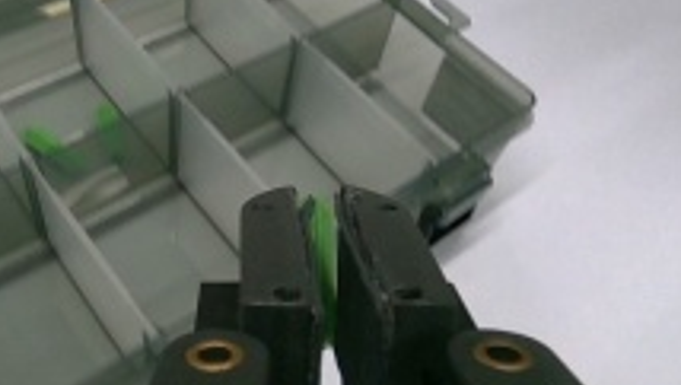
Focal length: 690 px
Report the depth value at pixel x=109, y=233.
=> 0.214 m.
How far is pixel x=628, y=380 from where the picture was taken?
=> Roughly 0.226 m from the viewpoint.
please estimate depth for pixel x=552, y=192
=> Its depth is about 0.267 m.
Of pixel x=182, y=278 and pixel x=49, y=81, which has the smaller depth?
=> Looks like pixel x=182, y=278.
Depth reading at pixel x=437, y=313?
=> Close to 0.065 m.
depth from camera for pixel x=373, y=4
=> I'd estimate 0.245 m.
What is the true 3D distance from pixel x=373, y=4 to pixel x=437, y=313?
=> Around 0.196 m.
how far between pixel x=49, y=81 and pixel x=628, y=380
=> It's about 0.222 m.
